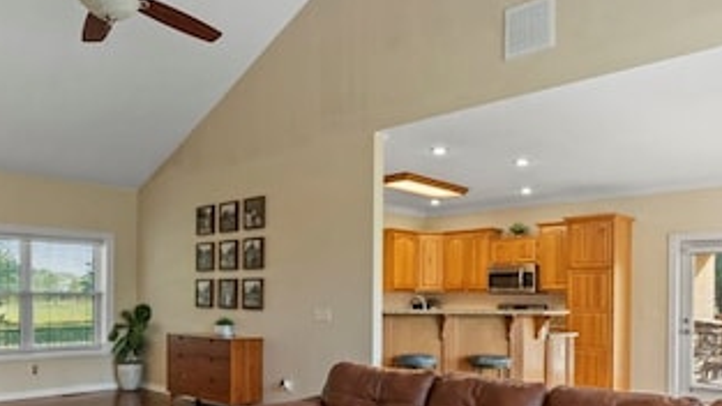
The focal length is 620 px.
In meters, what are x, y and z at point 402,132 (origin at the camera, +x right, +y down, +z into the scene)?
(0.32, -0.53, 4.99)

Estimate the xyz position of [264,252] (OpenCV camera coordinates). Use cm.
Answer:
(-96, 51, 603)

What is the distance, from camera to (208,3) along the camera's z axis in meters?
5.41

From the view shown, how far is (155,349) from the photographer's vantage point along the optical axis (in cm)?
758

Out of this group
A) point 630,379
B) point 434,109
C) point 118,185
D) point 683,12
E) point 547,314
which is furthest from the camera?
point 118,185

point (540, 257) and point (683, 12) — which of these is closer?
point (683, 12)

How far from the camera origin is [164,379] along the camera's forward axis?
7.36m

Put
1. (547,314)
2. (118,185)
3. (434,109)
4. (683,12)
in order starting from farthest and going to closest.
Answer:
1. (118,185)
2. (547,314)
3. (434,109)
4. (683,12)

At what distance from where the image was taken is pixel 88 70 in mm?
5913

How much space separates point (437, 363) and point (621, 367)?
237 cm

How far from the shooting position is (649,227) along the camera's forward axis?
695cm

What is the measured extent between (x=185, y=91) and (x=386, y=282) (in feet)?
12.7

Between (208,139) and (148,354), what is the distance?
289 cm

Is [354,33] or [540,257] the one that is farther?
[540,257]

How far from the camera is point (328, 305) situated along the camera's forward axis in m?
5.27

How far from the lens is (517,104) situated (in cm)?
424

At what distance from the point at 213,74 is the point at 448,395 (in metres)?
4.43

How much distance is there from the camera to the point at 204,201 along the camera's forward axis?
6995mm

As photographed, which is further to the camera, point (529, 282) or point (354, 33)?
point (529, 282)

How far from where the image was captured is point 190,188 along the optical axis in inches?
286

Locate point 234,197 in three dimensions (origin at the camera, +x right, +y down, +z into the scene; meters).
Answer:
(-1.34, -0.03, 6.52)

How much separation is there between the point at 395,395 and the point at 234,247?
3.50 metres

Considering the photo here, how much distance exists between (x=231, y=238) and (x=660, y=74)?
432 cm
